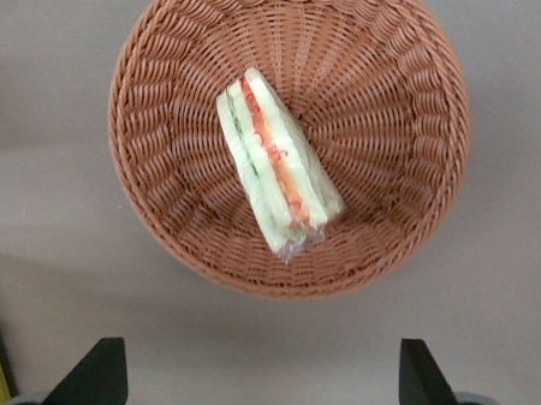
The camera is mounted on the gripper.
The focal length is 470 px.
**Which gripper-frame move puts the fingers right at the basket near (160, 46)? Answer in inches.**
3.9 in left / 5.3 in up / 9.2 in forward

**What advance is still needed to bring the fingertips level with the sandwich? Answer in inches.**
7.5 in

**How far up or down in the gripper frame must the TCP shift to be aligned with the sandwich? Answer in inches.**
1.7 in up

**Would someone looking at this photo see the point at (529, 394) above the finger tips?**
no

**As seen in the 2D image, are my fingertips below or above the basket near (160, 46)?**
below

